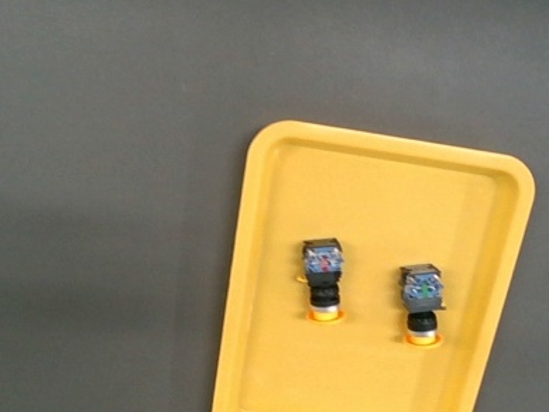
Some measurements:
point (360, 364)–point (363, 277) distance (centimetres):
10
depth to point (360, 364) (centimetres):
56
point (326, 123) depth (from camera) (centimetres):
51
viewer distance to point (363, 277) (centimetres):
54
point (405, 48) depth (from camera) (centimetres):
50
point (535, 109) depth estimate (centimetres):
51
